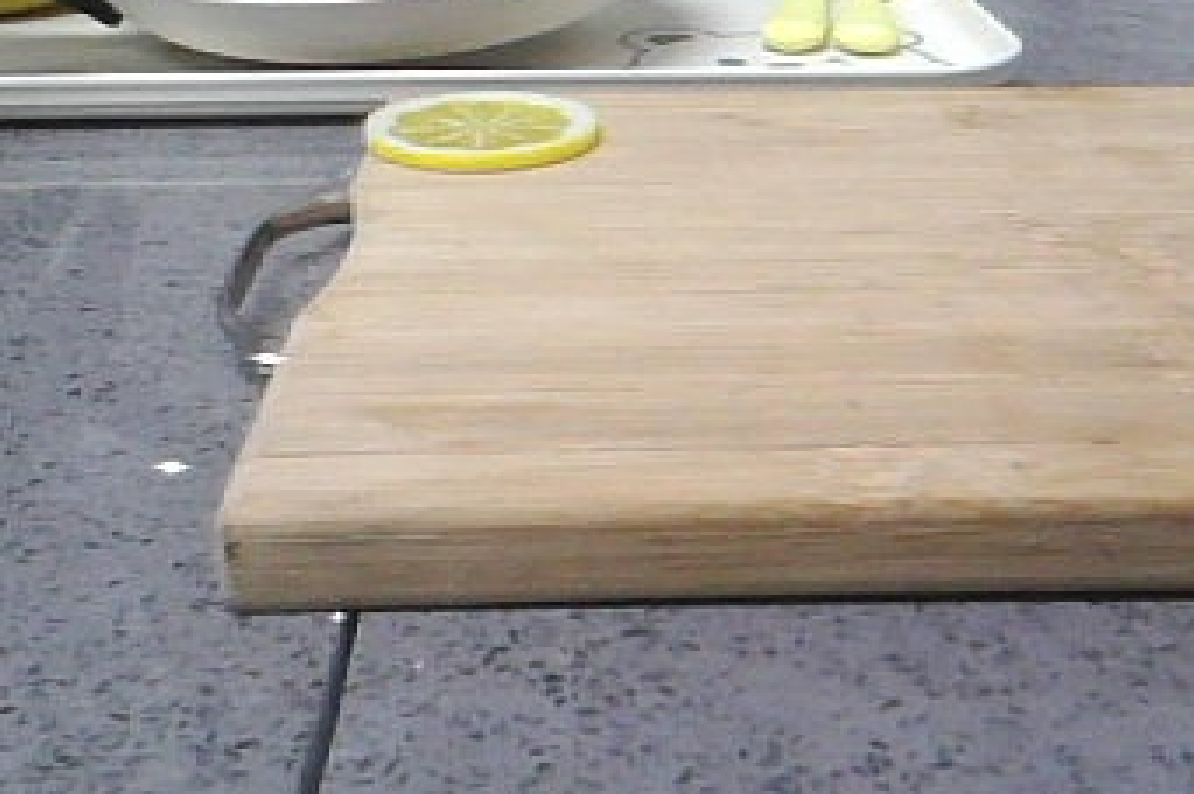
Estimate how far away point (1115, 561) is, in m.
0.260
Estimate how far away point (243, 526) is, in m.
0.253
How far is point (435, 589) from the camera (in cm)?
25.8
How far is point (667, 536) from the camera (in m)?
0.254
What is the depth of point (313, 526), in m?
0.253
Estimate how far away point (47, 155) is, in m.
0.494
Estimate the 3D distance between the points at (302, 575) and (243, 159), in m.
0.268
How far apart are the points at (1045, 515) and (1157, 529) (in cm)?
1.7
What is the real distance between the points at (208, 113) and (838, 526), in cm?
30.1
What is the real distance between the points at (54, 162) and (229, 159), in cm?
5.0
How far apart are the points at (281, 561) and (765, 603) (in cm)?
7.2
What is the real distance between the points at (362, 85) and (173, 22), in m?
0.059
